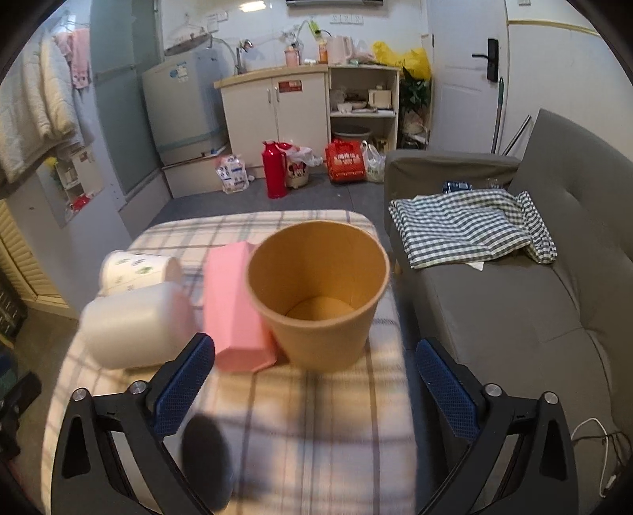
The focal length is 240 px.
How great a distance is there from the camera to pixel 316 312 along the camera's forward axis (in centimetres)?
22.2

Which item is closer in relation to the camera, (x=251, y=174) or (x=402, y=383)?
(x=402, y=383)

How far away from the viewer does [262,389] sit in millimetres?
173

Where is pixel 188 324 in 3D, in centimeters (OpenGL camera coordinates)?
(-10.8, -4.9, -18.1)

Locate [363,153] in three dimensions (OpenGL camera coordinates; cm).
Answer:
(31.0, 73.4, -146.3)

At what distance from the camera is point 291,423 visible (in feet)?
0.500

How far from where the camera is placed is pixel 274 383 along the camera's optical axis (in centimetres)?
17.7

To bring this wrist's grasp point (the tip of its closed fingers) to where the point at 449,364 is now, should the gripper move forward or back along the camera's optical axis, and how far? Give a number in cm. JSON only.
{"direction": "back", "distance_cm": 5.1}

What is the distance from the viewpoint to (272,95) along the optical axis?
4.258 ft

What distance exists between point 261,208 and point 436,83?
61.91 inches

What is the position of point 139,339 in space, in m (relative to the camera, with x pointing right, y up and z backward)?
(-0.139, -0.058, -0.147)

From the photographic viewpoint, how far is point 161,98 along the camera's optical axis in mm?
1120

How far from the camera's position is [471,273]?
51.0cm

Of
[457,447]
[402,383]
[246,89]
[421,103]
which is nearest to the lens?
[402,383]

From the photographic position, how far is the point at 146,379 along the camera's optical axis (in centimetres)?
17.3

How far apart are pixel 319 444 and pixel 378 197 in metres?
1.449

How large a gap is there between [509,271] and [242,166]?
5.278 feet

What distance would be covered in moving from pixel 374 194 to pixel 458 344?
1212mm

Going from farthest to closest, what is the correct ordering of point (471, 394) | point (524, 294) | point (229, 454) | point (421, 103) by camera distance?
point (421, 103), point (524, 294), point (229, 454), point (471, 394)

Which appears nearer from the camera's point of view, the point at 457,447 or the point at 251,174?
the point at 457,447

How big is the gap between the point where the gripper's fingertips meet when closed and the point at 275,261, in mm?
69

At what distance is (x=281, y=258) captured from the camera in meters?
0.180

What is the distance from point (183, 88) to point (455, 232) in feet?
5.653

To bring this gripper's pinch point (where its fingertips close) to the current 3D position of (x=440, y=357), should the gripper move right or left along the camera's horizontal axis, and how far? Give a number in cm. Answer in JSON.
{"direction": "right", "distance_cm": 4.9}

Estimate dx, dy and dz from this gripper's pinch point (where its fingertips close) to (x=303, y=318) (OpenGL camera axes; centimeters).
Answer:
(-1.3, -1.1, -8.9)

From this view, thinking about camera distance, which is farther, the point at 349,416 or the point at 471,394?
the point at 349,416

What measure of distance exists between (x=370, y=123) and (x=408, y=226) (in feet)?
4.543
